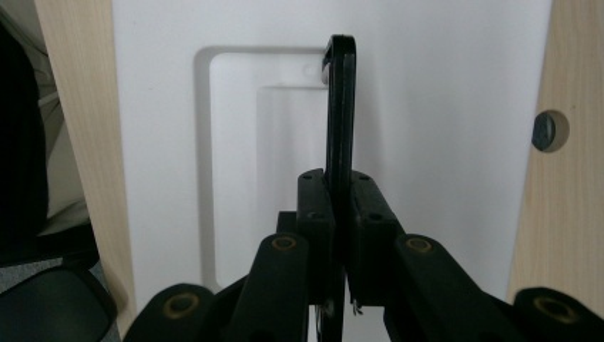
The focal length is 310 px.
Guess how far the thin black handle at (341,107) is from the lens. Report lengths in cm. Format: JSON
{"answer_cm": 8.7}
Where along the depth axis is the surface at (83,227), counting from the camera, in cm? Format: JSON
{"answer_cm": 47.5}
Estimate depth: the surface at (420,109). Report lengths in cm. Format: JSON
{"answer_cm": 16.4}
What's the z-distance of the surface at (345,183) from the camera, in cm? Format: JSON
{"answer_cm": 9.1}
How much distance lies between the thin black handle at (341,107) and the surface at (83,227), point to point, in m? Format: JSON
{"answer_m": 0.532}
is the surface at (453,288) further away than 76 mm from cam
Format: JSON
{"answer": false}
